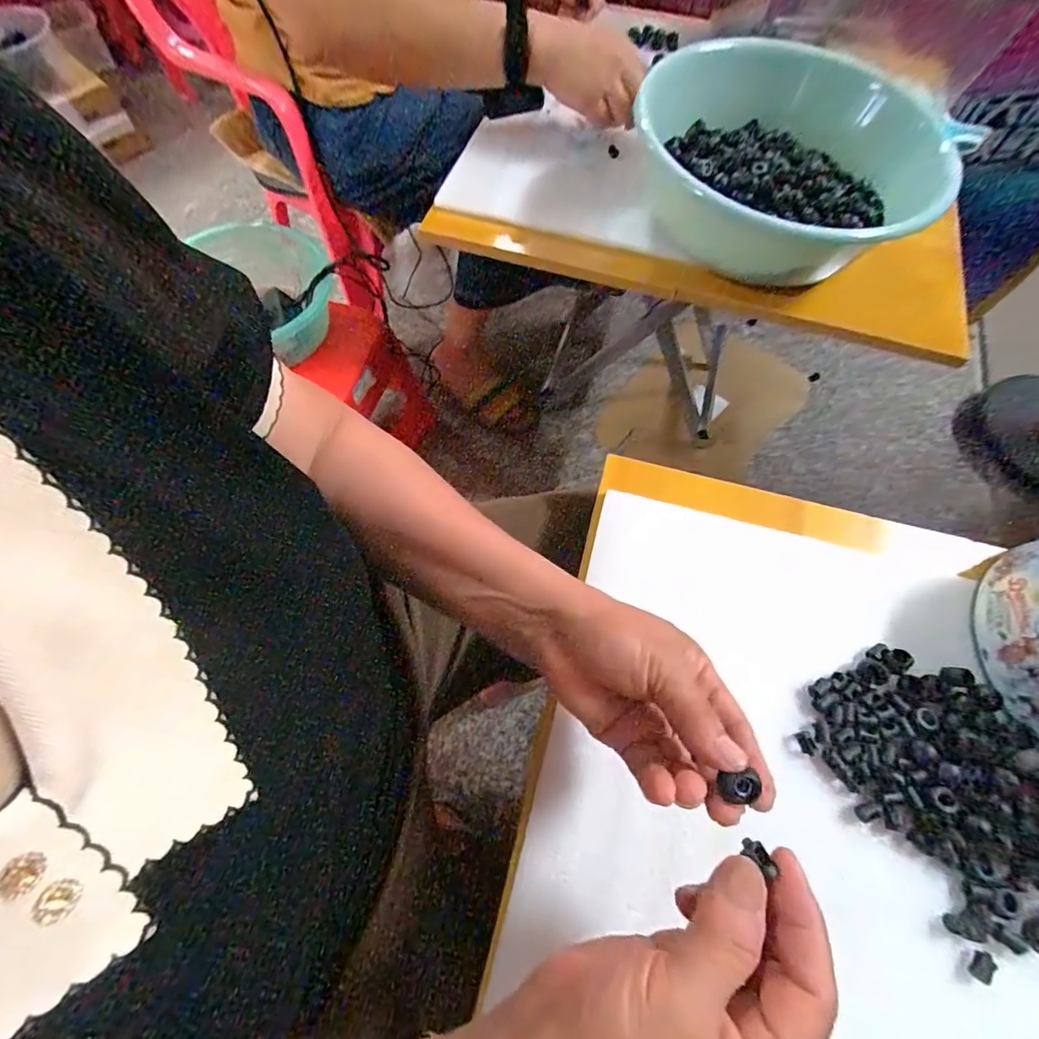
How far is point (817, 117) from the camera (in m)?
0.46
